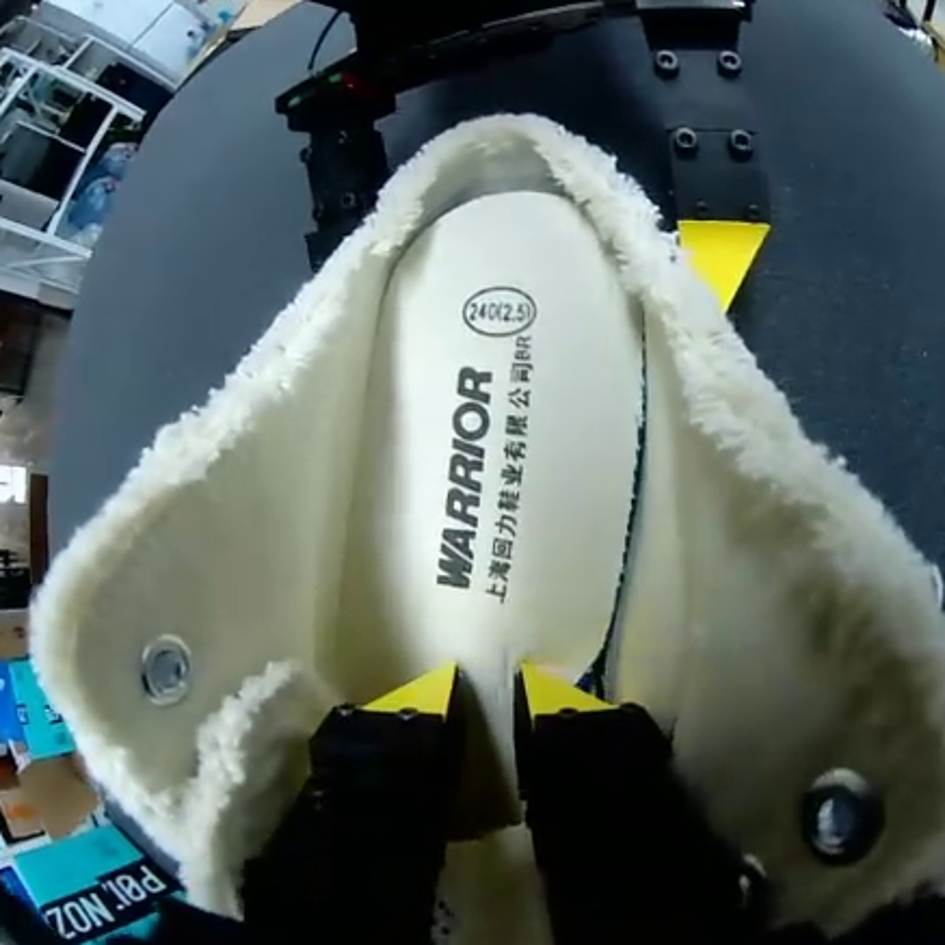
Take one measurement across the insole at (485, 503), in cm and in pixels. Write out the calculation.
Physical span ≈ 5.9 cm
Edges: (358, 482), (628, 528)
Span in pixels = √((628 - 358)² + (528 - 482)²) = 274 px
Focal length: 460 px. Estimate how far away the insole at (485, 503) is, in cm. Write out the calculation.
Distance from the camera = focal length · physical span / span in pixels = 460 · 5.9 / 274 = 9.9 cm
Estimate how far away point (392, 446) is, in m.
0.10
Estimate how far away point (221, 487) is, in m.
0.06
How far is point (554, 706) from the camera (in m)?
0.08
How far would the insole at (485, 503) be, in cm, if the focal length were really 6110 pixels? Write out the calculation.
Distance from the camera = focal length · physical span / span in pixels = 6110 · 5.9 / 274 = 131.6 cm
